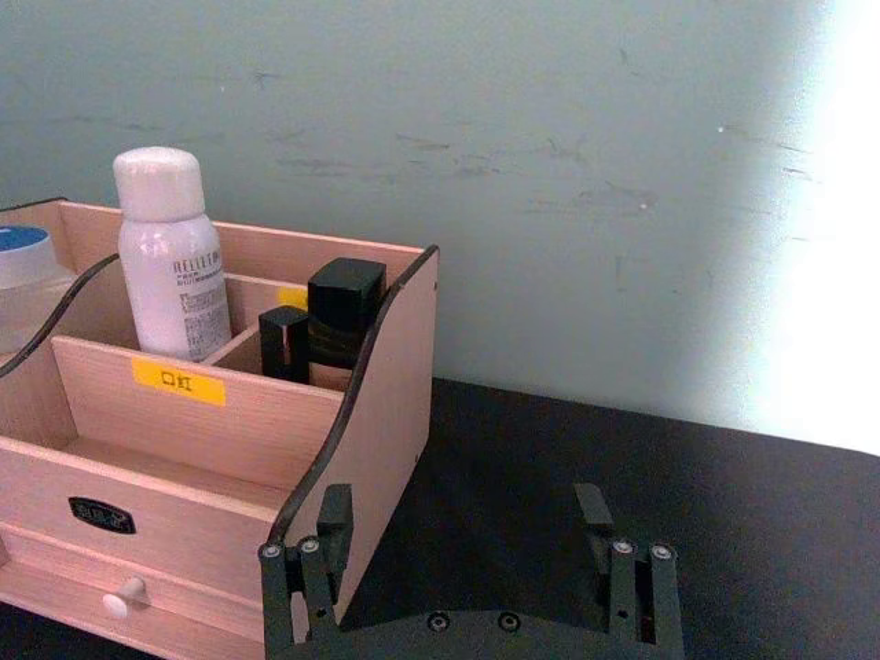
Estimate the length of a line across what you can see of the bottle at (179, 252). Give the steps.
Physical size: about 4.3 cm
Opposite edges: (121, 261), (219, 247)
Apparent size = sqrt((219 - 121)^2 + (261 - 247)^2) = 99 px
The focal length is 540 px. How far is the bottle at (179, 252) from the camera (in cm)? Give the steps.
Distance from the camera = focal length * physical size / apparent size = 540 * 4.3 / 99 = 23.5 cm
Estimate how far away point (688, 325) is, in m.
0.391
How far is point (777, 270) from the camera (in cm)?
36.1
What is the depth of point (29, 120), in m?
0.458
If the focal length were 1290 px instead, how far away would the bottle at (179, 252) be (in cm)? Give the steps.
Distance from the camera = focal length * physical size / apparent size = 1290 * 4.3 / 99 = 56.0 cm
